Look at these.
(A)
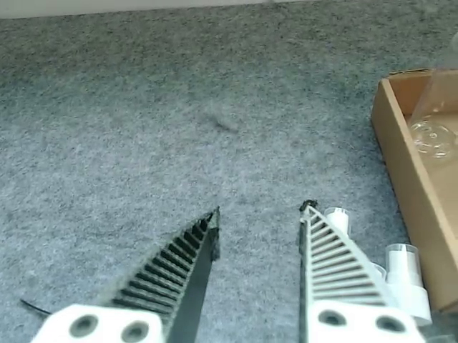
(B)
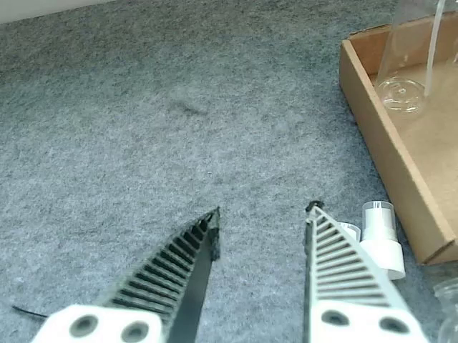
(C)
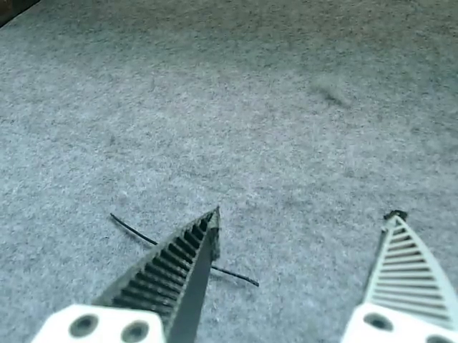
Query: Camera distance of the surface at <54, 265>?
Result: 20 cm
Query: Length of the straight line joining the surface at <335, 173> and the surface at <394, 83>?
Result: 11 cm
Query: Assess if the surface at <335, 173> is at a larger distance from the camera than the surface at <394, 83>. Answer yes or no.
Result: No
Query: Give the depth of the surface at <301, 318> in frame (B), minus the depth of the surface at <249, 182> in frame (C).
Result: -4 cm
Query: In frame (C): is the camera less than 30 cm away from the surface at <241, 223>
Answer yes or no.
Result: Yes
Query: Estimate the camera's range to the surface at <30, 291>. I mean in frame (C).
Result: 19 cm
